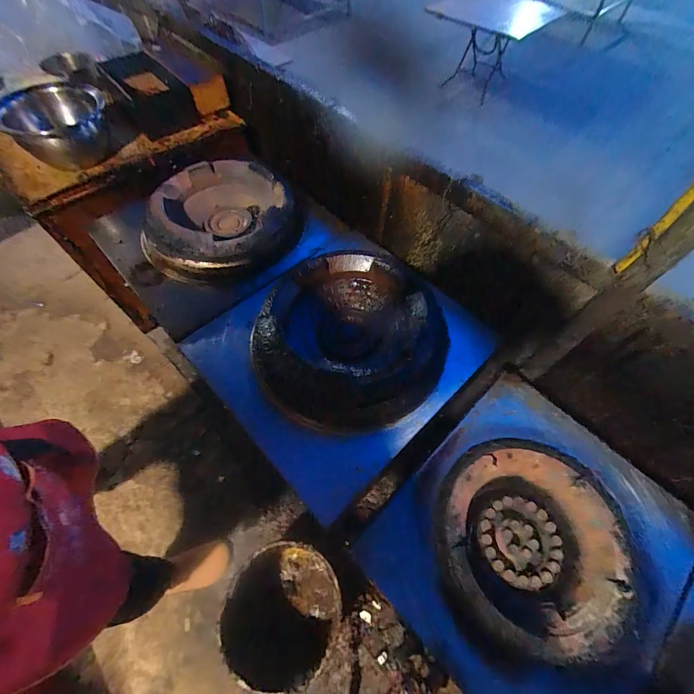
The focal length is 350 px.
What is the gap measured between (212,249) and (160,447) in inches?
36.72

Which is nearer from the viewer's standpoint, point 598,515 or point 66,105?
point 598,515

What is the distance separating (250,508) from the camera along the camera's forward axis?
1.278 metres

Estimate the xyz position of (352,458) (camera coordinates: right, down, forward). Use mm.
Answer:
(9, 207, 649)

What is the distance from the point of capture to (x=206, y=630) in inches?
43.10

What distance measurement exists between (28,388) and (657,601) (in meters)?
2.088

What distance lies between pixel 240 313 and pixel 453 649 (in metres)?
0.738

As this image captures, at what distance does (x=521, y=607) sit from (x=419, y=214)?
0.871 meters

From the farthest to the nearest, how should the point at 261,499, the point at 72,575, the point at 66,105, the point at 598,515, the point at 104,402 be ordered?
1. the point at 104,402
2. the point at 261,499
3. the point at 66,105
4. the point at 598,515
5. the point at 72,575

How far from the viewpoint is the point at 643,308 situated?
23.53 inches

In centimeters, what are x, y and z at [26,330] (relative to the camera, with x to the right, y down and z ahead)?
(-145.4, -7.8, 157.3)

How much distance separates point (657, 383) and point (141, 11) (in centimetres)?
169.7

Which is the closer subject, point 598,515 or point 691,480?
point 598,515

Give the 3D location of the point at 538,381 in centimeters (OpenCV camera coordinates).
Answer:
(49.3, 8.8, 89.1)

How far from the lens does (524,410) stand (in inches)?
29.98

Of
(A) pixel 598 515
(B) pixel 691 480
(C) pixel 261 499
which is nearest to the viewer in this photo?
(A) pixel 598 515

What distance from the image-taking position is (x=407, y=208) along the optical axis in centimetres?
94.8

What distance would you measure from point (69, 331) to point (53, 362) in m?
0.148

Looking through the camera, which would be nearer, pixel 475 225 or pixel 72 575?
pixel 72 575

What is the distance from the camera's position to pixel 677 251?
0.483 m

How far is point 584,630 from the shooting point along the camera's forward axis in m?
0.562

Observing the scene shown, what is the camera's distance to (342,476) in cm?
64.2

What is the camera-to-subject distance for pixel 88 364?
1.503 m
